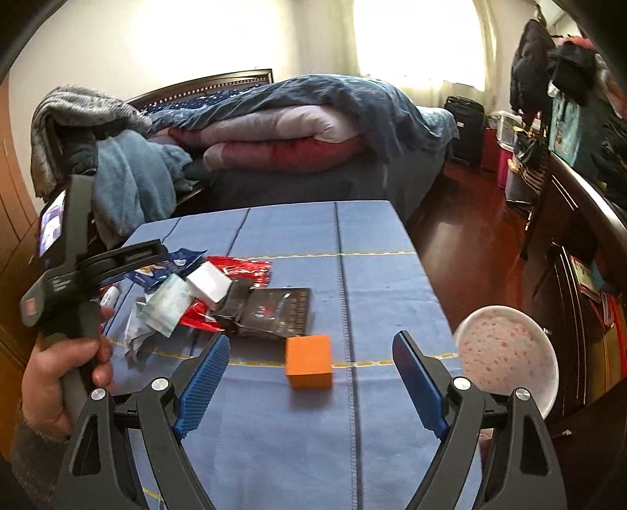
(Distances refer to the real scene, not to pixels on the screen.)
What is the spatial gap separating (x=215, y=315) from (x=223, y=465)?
142 millimetres

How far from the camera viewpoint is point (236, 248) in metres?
0.356

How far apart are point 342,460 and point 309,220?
13.48 inches

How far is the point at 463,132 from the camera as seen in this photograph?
176.8 centimetres

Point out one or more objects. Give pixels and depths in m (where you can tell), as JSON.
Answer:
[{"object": "pink-speckled bin", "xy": [507, 359], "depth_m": 0.332}, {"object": "black packet", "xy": [274, 312], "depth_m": 0.223}, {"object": "dark dresser", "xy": [580, 243]}, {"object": "white box", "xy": [207, 284], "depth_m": 0.249}, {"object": "orange box", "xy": [309, 361], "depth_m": 0.176}]

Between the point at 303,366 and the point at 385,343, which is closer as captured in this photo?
the point at 303,366

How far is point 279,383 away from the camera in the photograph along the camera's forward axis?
19.8cm

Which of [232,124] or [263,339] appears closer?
[263,339]

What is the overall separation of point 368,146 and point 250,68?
2.657 meters

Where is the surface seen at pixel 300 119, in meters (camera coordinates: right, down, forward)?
(-0.020, -0.325, 0.448)

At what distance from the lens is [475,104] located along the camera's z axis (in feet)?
5.122

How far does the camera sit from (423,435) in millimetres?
145

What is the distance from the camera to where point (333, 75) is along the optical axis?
42.1 cm

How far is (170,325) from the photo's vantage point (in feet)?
0.700

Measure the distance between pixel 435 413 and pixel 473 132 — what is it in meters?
2.739

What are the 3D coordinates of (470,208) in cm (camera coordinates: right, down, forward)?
(113.0, -43.4, 137.9)

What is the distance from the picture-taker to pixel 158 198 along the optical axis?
61.2 cm

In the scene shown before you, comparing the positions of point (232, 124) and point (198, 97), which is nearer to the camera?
point (232, 124)
